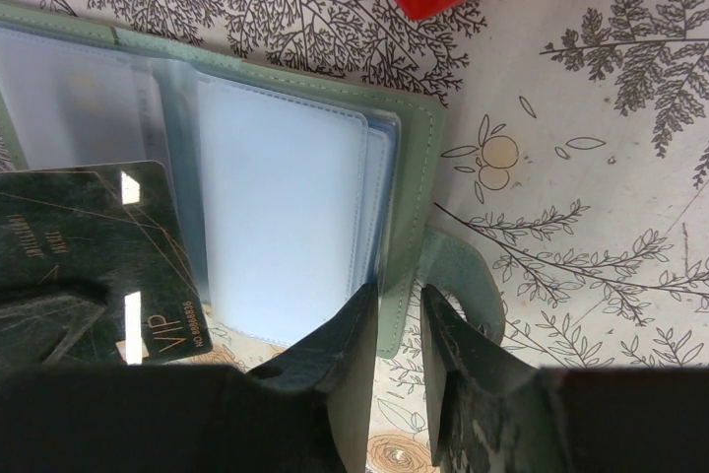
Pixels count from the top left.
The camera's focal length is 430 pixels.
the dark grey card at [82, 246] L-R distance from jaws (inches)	3.9 to the left
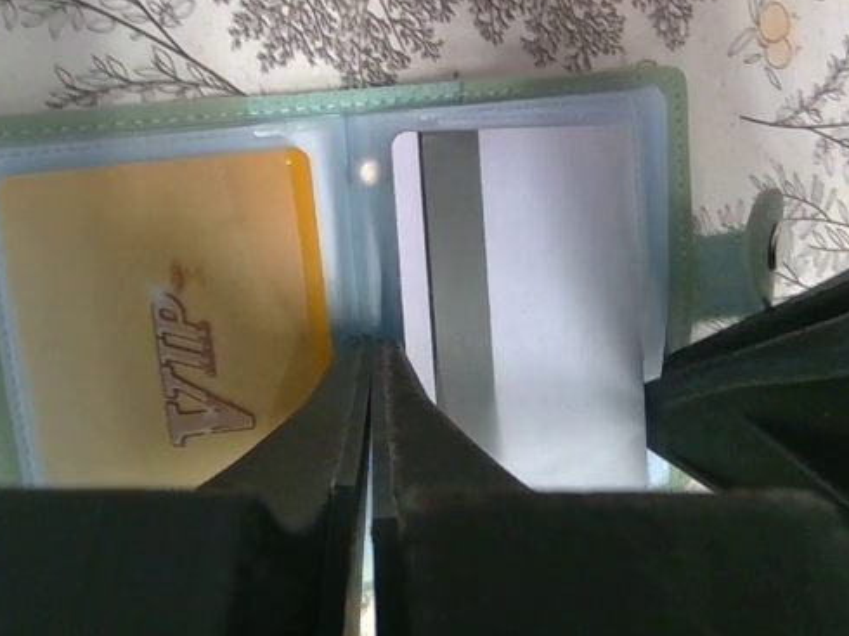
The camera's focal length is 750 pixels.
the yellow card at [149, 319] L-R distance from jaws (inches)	1.6 to the left
